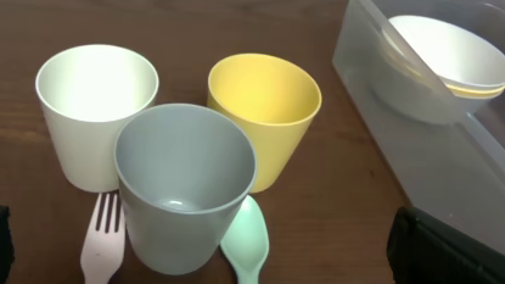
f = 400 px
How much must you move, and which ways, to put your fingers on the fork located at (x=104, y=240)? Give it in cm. 5.8 centimetres to the left, 12.6 centimetres down and 11.2 centimetres forward
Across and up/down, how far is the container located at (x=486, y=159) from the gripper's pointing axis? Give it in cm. 16.4 centimetres to the right and 6.0 centimetres down
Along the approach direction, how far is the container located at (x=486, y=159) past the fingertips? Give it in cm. approx. 10.9 centimetres
